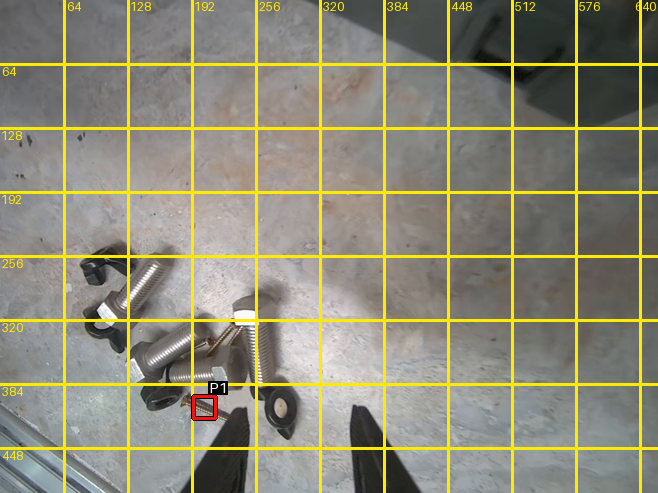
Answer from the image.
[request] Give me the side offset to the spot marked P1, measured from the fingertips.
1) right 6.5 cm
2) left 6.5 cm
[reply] 2) left 6.5 cm
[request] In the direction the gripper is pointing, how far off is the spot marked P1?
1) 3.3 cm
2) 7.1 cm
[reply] 2) 7.1 cm
